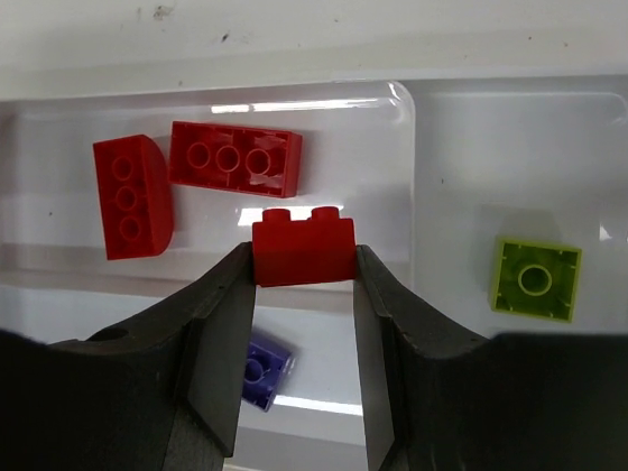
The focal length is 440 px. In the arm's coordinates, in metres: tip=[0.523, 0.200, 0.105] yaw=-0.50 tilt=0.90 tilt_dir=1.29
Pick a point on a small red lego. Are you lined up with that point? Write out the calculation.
Small red lego: pixel (303, 250)
Spot straight below the gripper: (304, 255)
Error right in the image ≈ 0.003 m
Error up in the image ≈ 0.003 m
Image right, in the arm's axes = (cos(yaw), sin(yaw)) = (cos(-0.50), sin(-0.50)) = (0.878, -0.479)
Image up, in the arm's axes = (-sin(yaw), cos(yaw)) = (0.479, 0.878)
Move = error right * image right + error up * image up = 0.003 * (0.878, -0.479) + 0.003 * (0.479, 0.878) = (0.004, 0.001) m
New position = tip + move = (0.523, 0.200) + (0.004, 0.001) = (0.527, 0.201) m
Length of the move = sqrt(0.004^2 + 0.001^2) = 0.004 m
Lined up (within 0.02 m)? 0.004 < 0.02, so yes
